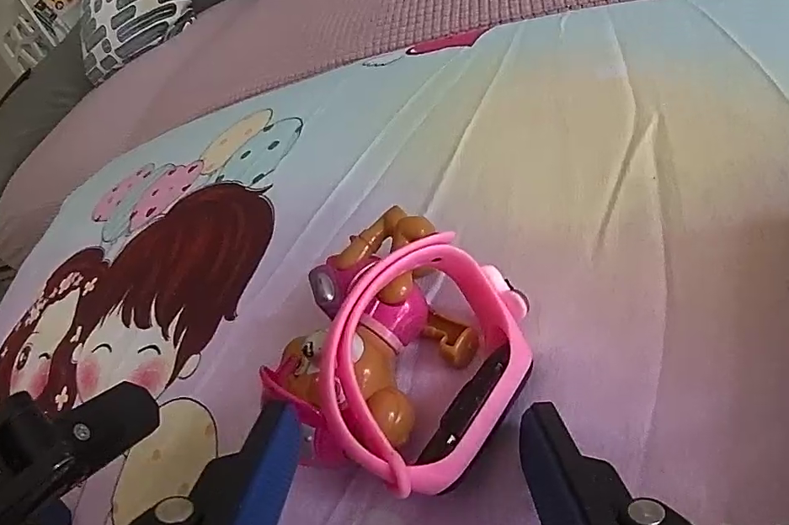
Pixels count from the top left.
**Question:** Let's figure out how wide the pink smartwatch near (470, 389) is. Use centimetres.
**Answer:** approx. 4.7 centimetres

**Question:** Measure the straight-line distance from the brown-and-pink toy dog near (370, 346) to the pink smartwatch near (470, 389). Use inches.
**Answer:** approx. 1.1 inches

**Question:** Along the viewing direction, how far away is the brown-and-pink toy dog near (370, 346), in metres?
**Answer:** approx. 0.134 metres

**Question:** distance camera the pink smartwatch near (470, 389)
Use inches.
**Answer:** approx. 5.0 inches

